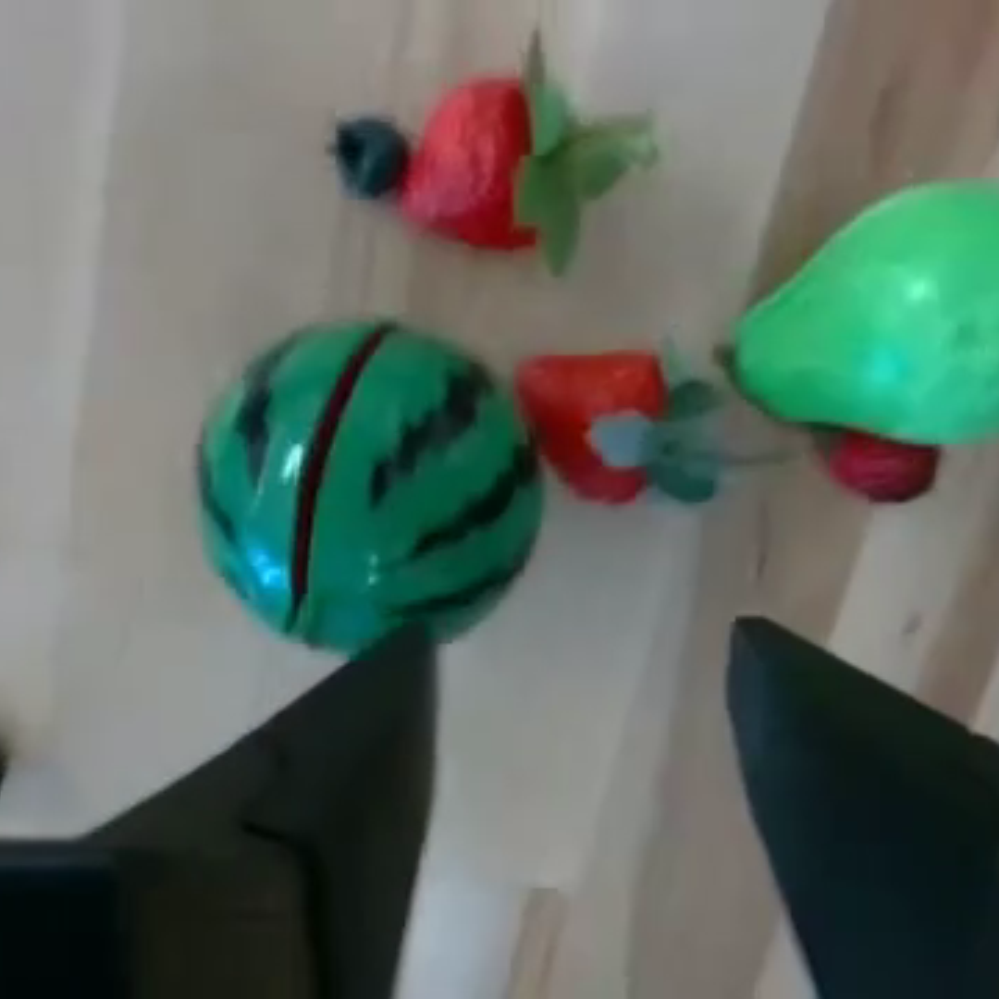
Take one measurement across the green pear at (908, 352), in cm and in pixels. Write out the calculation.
Actual size ≈ 4.6 cm
Endpoints: (895, 193), (916, 441)
Size in the image = sqrt((916 - 895)^2 + (441 - 193)^2) = 249 px
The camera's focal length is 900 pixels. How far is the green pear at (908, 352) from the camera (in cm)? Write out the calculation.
Depth = focal length * actual size / size in the image = 900 * 4.6 / 249 = 16.6 cm
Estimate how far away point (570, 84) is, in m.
0.18
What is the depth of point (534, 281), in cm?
19.0
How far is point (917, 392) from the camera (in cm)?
16.2
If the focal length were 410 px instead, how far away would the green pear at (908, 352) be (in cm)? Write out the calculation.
Depth = focal length * actual size / size in the image = 410 * 4.6 / 249 = 7.6 cm
